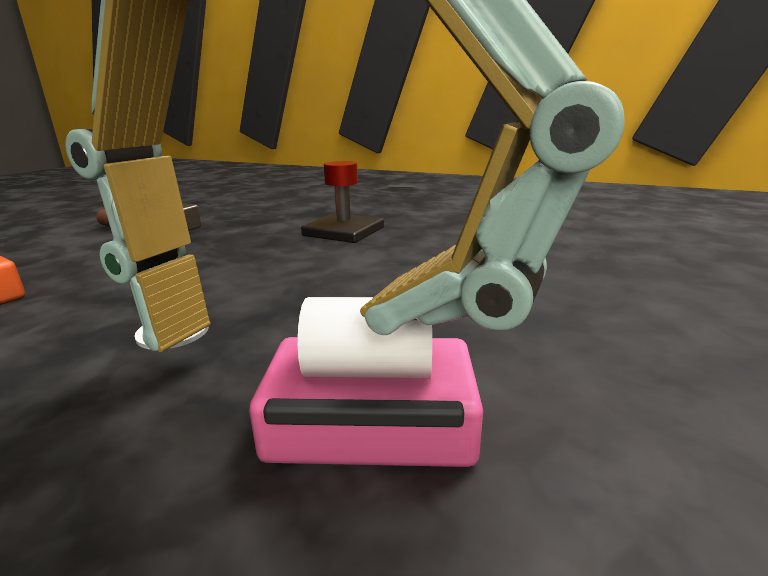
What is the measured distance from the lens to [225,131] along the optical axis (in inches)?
54.20

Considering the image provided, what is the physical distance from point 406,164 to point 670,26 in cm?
60.0

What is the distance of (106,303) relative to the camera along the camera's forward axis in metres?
0.334

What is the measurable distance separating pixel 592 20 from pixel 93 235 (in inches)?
37.44

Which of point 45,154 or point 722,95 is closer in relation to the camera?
point 722,95

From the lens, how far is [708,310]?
30.7 cm

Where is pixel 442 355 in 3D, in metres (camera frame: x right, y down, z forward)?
(0.026, 0.030, 0.199)

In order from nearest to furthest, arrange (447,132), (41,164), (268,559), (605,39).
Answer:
1. (268,559)
2. (605,39)
3. (447,132)
4. (41,164)

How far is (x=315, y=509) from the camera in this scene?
16.3 centimetres

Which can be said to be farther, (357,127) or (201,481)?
(357,127)

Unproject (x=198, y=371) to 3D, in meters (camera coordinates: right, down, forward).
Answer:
(-0.104, 0.047, 0.248)

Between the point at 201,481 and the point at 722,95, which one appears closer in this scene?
the point at 201,481

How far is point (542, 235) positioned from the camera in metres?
0.126

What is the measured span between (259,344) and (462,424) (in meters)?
0.154

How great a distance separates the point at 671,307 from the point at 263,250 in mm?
355

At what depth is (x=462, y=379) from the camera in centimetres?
18.2

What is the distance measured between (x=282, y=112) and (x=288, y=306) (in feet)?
3.559

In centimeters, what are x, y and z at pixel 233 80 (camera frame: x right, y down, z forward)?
(-44.1, -60.9, 129.5)

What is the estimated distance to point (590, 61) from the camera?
896mm

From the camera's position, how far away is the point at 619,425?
20.1 centimetres

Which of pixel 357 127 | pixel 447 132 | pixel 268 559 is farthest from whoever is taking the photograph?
pixel 357 127

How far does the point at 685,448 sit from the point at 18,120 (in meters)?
2.238

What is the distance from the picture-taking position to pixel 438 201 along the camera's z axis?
644mm
